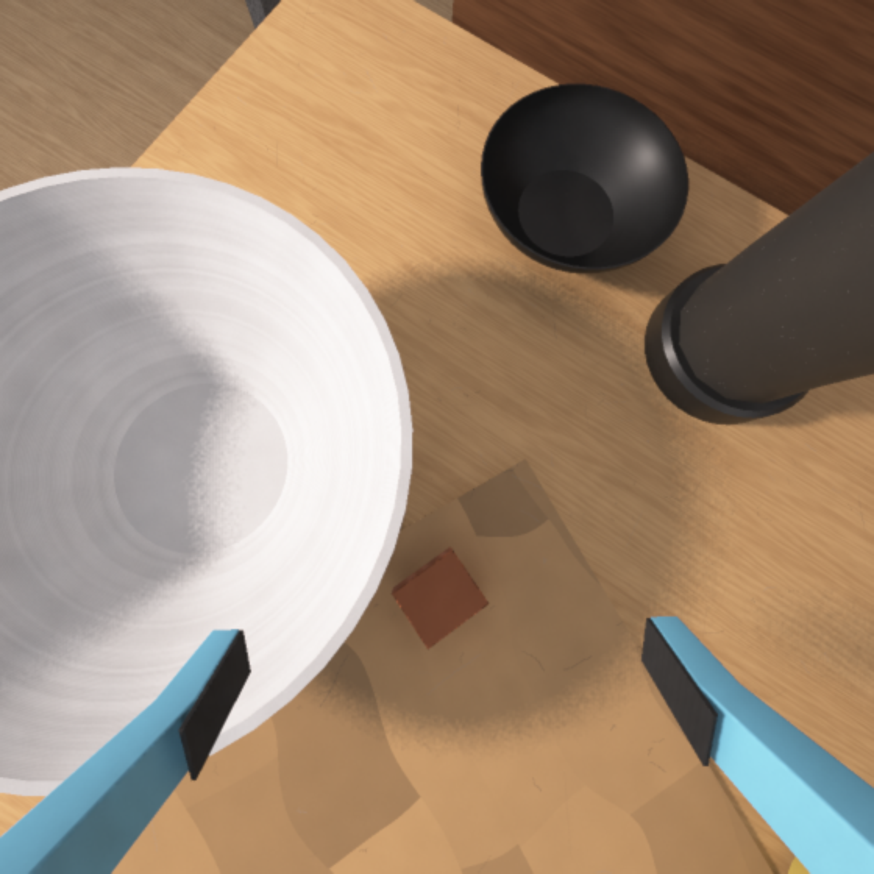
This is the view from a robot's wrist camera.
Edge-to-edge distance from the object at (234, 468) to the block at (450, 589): 43 mm
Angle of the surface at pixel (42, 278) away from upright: 39°
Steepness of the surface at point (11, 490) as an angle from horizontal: 47°
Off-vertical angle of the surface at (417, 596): 90°
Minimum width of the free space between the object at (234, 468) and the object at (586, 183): 100 mm
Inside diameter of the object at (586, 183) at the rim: 111 mm
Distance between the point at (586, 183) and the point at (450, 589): 254 mm
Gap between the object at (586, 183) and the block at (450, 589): 155 mm
